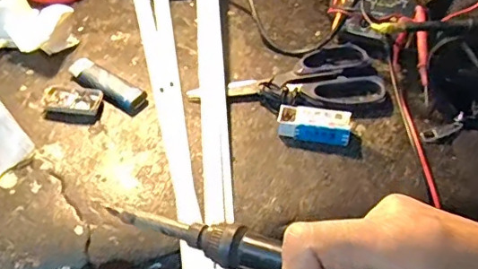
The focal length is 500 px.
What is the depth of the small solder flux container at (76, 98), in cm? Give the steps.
Endpoints: (43, 97), (101, 103)
True size: about 5.3 cm
Size in pixels = sqrt((101 - 43)^2 + (103 - 97)^2) = 58 px
Depth = focal length * true size / size in pixels = 500 * 5.3 / 58 = 45.7 cm
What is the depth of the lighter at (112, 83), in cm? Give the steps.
Endpoints: (71, 65), (144, 107)
True size: about 7.9 cm
Size in pixels = sqrt((144 - 71)^2 + (107 - 65)^2) = 84 px
Depth = focal length * true size / size in pixels = 500 * 7.9 / 84 = 47.0 cm
